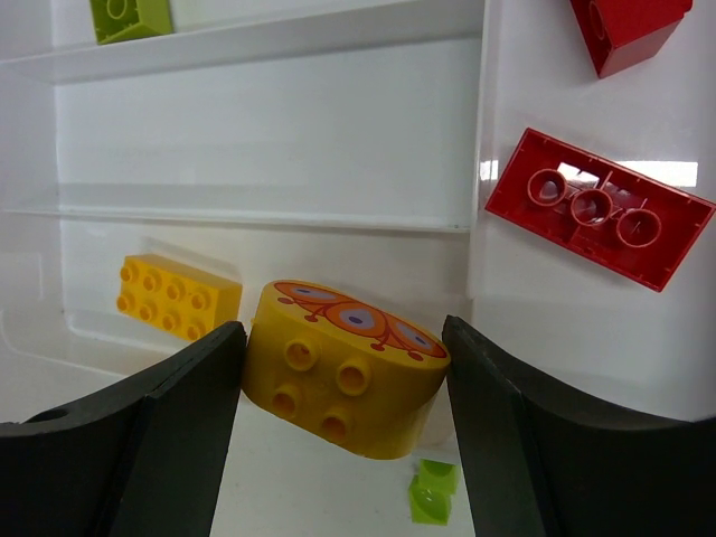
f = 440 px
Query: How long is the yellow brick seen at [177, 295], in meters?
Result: Roughly 0.066 meters.
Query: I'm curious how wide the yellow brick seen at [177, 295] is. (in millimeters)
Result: Roughly 35 millimeters.
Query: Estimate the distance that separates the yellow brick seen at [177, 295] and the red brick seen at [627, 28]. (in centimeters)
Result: Roughly 20.8 centimeters.
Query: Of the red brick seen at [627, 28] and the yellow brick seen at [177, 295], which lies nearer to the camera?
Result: The red brick.
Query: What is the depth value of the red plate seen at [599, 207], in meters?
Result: Roughly 0.150 meters.
